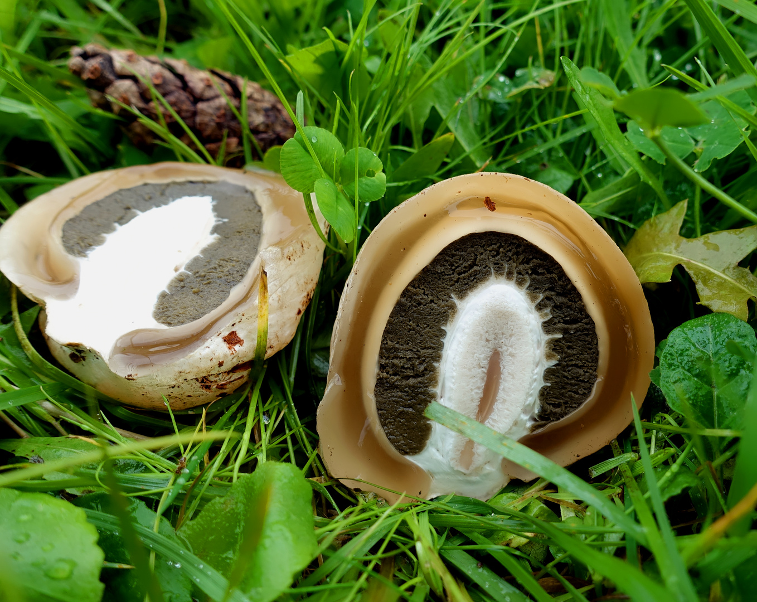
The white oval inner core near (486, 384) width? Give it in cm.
1.5cm.
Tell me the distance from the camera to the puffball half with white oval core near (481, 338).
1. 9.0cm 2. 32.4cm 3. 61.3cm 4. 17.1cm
1.
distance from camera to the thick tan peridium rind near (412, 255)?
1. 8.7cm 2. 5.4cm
1.
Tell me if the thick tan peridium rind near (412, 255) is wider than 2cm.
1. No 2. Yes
2.
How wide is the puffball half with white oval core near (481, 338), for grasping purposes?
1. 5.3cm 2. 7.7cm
1.
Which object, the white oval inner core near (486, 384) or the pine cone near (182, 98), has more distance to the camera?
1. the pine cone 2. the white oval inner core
1.
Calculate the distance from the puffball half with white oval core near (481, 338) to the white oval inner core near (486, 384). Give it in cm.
0.8cm.
